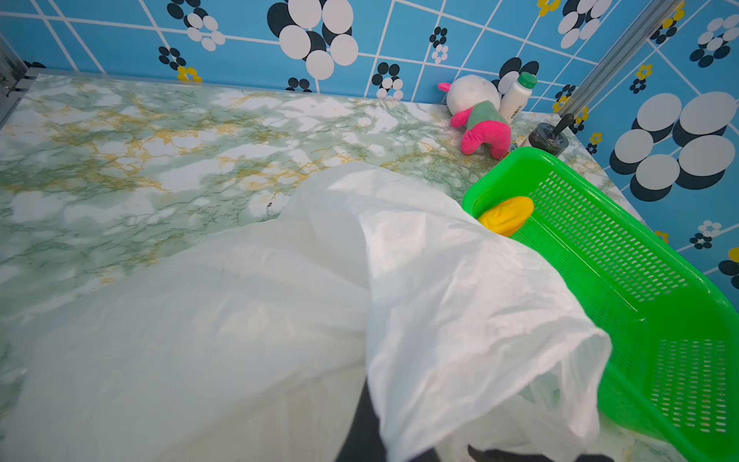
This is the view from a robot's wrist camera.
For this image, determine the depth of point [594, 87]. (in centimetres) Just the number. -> 69.3
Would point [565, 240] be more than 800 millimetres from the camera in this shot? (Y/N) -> N
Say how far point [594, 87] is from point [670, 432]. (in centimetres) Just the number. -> 73.4
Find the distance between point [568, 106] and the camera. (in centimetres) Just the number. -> 75.1
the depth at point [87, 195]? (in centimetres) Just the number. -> 31.4
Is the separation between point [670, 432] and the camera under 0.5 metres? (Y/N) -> Y
